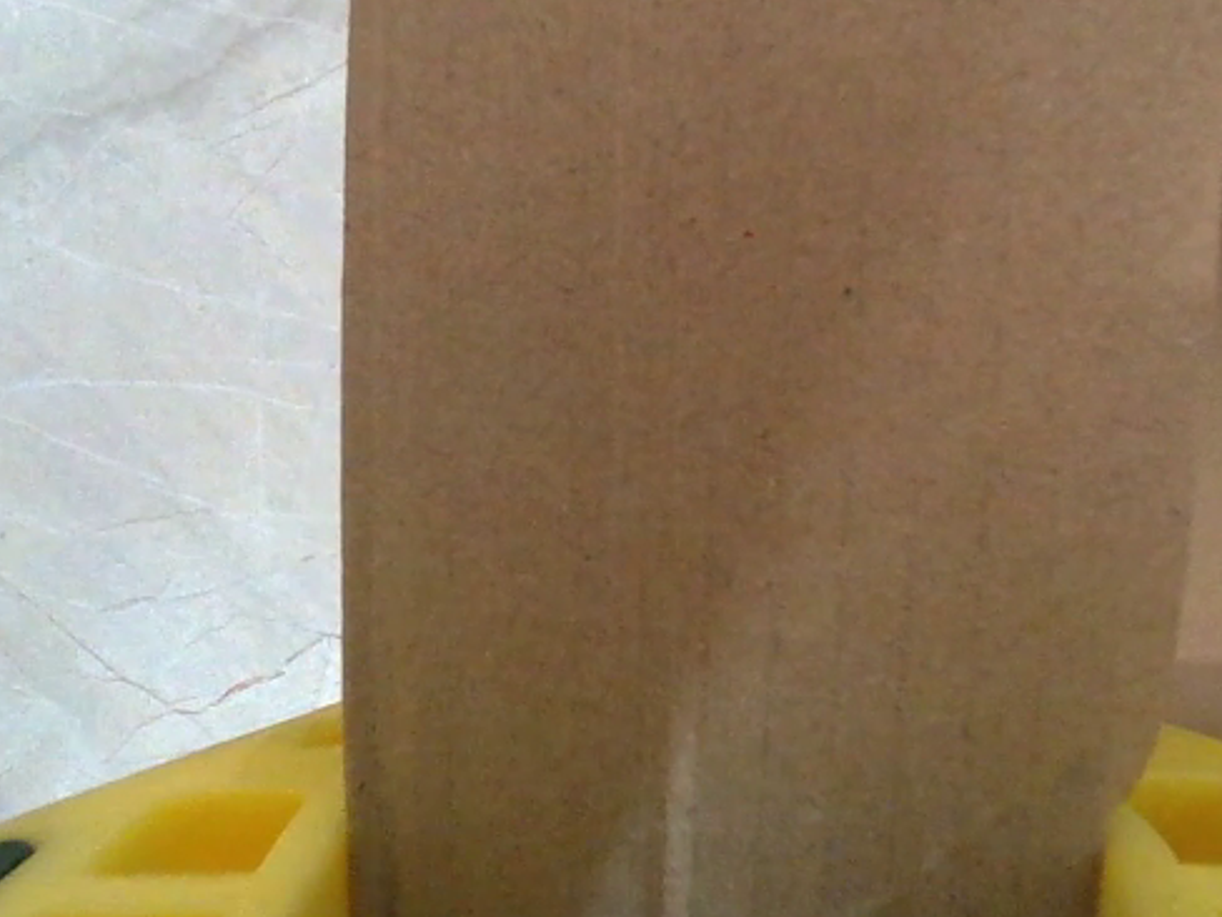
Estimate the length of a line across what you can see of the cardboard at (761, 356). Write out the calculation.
True span ~ 4.9 cm
Opposite edges: (347, 353), (1191, 361)
Span in pixels = sqrt((1191 - 347)**2 + (361 - 353)**2) = 844 px
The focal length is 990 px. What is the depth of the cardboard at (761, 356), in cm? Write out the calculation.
Depth = focal length * true span / span in pixels = 990 * 4.9 / 844 = 5.7 cm
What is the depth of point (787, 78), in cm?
5.5
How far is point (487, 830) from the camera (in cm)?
6.2
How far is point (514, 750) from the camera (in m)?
0.061
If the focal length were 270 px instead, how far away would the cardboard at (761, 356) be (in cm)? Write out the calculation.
Depth = focal length * true span / span in pixels = 270 * 4.9 / 844 = 1.6 cm
